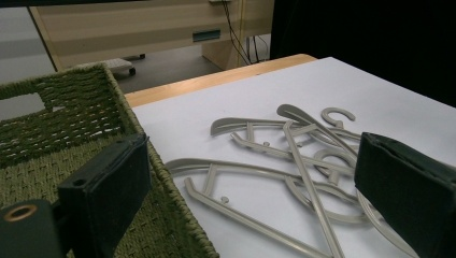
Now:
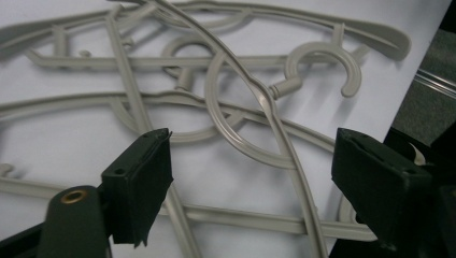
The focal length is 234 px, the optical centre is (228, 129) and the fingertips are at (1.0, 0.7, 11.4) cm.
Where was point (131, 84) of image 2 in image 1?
[305, 172]
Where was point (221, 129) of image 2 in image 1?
[370, 218]
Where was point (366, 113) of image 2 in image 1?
out of view
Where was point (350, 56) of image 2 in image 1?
out of view
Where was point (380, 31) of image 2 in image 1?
out of view
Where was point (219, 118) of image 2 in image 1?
[369, 210]
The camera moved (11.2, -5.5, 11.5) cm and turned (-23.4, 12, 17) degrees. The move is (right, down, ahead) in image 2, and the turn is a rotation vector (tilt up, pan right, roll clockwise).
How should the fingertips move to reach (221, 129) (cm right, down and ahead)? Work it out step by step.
In image 1: (370, 218)
Lens distortion: small
With the camera's turn undone = (370, 218) rotated by (23.4, -12, -17) degrees = (310, 84)
Disparity in x = 310 - 221 = 89 px
Pixels from centre = 310 - 228 = 82 px
Depth = (focal length * move right - pixels from centre * move ahead) / disparity = (234 * 11.2 - 82 * 11.5) / 89 = (2620.8 - 943) / 89 = 1677.8 / 89 = 18.9 cm
Right of the camera = (x - centre x) * depth / focal length = (221 - 228) * 18.9 / 234 = -0.6 cm
Down from the camera = (y - centre y) * depth / focal length = (129 - 129) * 18.9 / 234 = 0.0 cm
Offset = (right, down, depth) - fingertips = (-0.6, 0.0, 18.9) - (1.0, 0.7, 11.4) = (-1.6, -0.7, 7.5) cm
If I closed now, would that point be between the fingertips? no
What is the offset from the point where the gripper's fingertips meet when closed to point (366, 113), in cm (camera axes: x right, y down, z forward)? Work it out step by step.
In image 1: out of view, so can't triangulate
Depth: about 21.4 cm
Right of the camera = (x - centre x) * depth / focal length = (366 - 228) * 21.4 / 234 = 12.6 cm
Down from the camera = (y - centre y) * depth / focal length = (113 - 129) * 21.4 / 234 = -1.5 cm
Offset = (right, down, depth) - fingertips = (12.6, -1.5, 21.4) - (1.0, 0.7, 11.4) = (11.6, -2.2, 10.0) cm
If I closed now, would that point be between the fingertips? no
